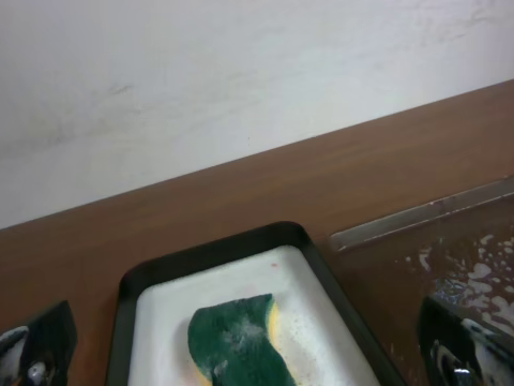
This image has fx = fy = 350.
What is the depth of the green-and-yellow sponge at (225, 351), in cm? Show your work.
Real span ≈ 5.9 cm
Opposite edges: (192, 359), (272, 341)
Span in the image = √((272 - 192)² + (359 - 341)²) = 82 px
Depth = focal length · real span / span in the image = 350 · 5.9 / 82 = 25.2 cm
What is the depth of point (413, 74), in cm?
66.1
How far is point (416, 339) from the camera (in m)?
0.266
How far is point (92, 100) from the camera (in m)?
0.547
